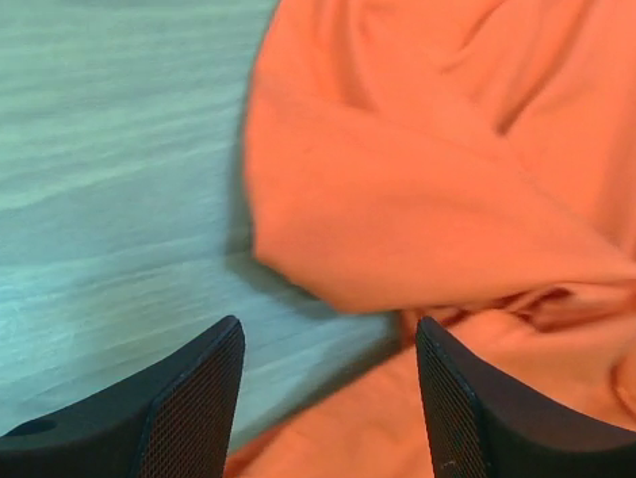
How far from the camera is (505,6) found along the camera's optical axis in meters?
0.318

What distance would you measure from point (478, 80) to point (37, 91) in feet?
0.749

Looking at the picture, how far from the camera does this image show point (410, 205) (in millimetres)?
240

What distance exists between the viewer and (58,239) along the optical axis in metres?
0.226

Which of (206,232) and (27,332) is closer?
(27,332)

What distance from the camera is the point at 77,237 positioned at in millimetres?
228

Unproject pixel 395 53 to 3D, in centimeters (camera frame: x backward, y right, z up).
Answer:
(-28.9, 4.2, 10.0)

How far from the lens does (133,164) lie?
0.239 m

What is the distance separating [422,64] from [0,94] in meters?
0.202

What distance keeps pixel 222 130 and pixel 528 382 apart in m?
0.189

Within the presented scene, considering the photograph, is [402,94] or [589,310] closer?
[589,310]

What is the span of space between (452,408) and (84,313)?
175 millimetres

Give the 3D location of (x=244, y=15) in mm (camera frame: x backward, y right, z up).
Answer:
(-265, -36, 109)

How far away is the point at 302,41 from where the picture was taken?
0.274 m

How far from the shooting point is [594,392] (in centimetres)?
29.7

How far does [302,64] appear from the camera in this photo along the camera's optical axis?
0.271 meters

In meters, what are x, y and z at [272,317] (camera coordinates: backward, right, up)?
(-0.251, -0.021, -0.037)

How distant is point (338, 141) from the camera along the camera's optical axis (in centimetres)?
24.9

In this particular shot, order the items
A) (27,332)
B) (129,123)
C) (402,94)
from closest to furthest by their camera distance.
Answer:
(27,332) < (129,123) < (402,94)

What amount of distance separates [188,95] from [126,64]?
2.9 cm

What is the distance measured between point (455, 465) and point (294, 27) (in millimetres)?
232

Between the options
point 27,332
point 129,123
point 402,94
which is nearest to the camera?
point 27,332

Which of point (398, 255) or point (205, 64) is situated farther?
point (205, 64)
